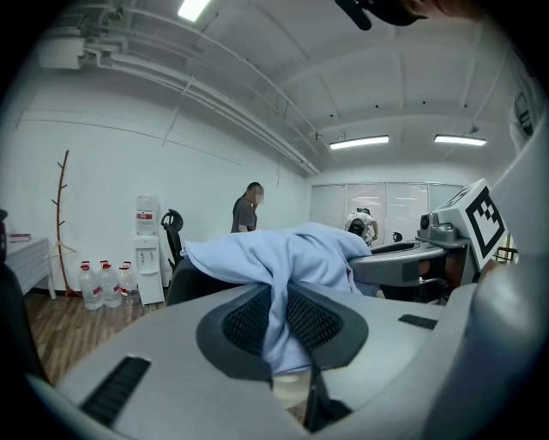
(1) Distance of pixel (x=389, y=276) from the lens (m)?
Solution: The camera is separated from pixel (x=389, y=276) by 0.09 metres.
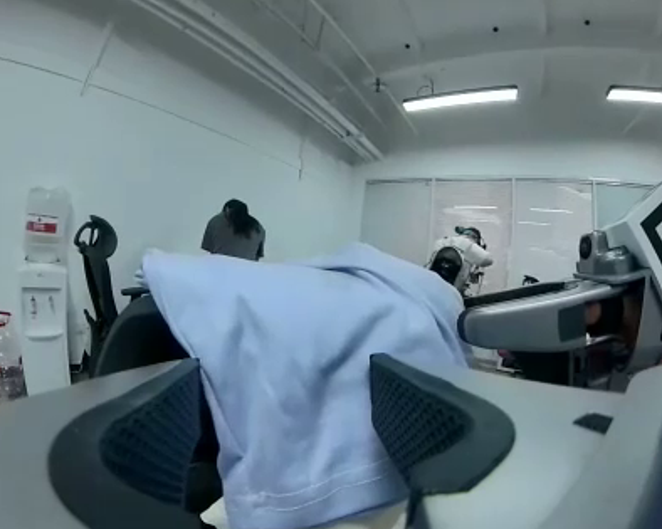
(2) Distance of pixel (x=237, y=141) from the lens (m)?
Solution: The camera is separated from pixel (x=237, y=141) by 2.10 metres.
